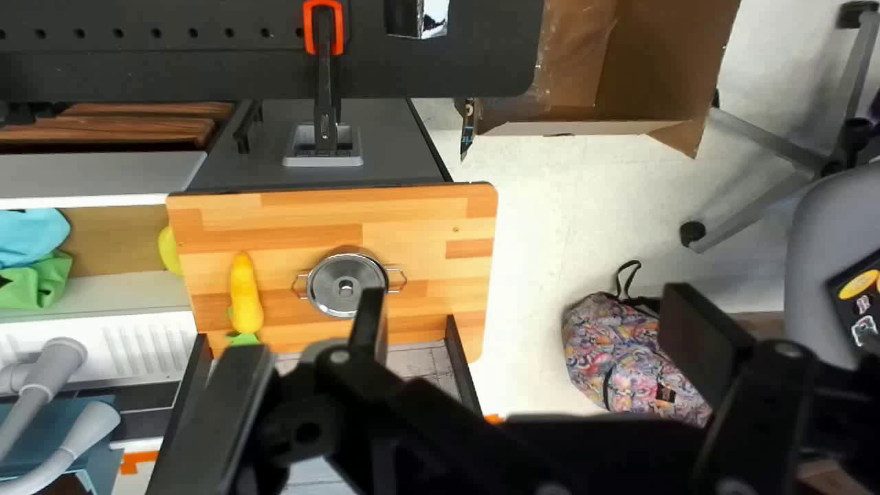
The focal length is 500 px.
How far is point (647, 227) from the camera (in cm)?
136.4
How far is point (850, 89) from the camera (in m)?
1.156
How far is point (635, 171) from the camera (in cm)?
127.6
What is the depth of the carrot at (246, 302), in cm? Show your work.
Physical size ≈ 10.2 cm
Endpoints: (246, 253), (246, 334)
Size in the image = 334 - 253 = 81 px
Distance from the camera = focal length · physical size / size in the image = 500 · 10.2 / 81 = 63.0 cm
